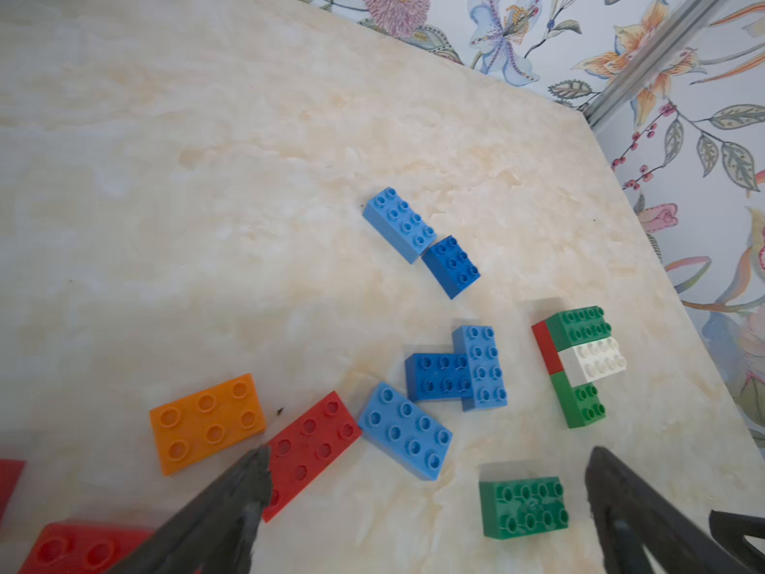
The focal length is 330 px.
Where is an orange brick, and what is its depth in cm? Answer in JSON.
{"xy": [207, 423], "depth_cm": 17.0}
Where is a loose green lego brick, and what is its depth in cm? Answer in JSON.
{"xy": [525, 507], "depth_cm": 22.6}
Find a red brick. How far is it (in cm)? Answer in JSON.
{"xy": [311, 453], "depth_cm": 18.4}
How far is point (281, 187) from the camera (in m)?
0.272
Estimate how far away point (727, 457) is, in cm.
38.7
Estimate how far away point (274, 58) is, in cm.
33.3
